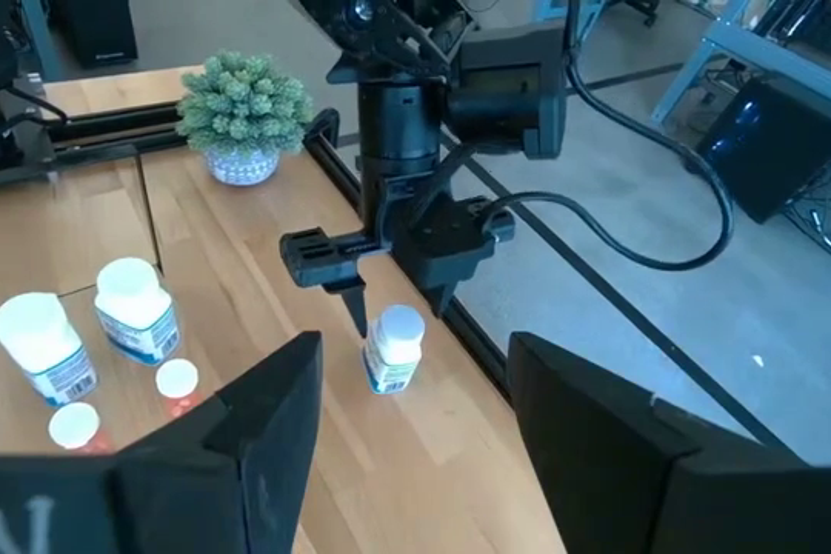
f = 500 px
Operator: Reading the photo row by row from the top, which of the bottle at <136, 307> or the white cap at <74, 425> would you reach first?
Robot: The bottle.
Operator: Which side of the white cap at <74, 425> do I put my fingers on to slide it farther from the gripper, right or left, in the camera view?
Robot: Right.
